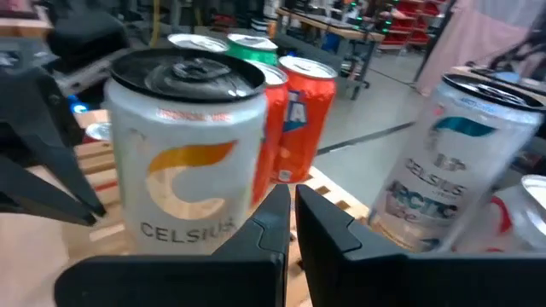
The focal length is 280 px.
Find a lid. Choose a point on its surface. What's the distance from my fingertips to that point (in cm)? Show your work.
Where the fingertips would meet: pixel (298, 198), depth ≈ 10.9 cm
Lid: pixel (182, 75), depth ≈ 9.6 cm
Forward = object depth − fingertip depth = 9.6 − 10.9 = -1.3 cm
Right of the fingertips ≈ -4.1 cm
Down from the fingertips ≈ -4.5 cm
Straight-line distance = √(forward² + right² + down²) = √((-1.3)² + (-4.1)² + (-4.5)²) = 6.2 cm
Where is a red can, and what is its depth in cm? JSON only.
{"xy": [311, 82], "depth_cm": 24.1}
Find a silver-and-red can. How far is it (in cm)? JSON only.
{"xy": [507, 227], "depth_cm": 13.2}
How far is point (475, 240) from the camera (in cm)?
14.8
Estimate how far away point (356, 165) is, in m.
2.265
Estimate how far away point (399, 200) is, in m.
0.190
